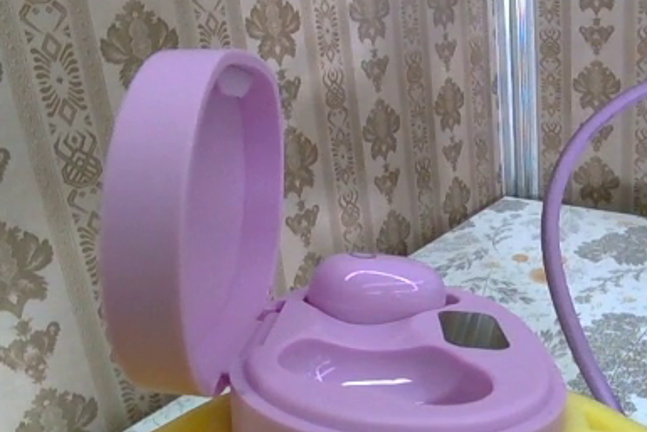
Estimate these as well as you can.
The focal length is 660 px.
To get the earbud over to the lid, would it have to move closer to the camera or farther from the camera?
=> Closer.
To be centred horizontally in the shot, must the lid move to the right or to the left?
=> Right.
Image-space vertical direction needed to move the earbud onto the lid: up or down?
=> Up.
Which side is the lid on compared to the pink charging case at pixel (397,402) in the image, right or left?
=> Left.
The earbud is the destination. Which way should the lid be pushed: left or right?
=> Right.
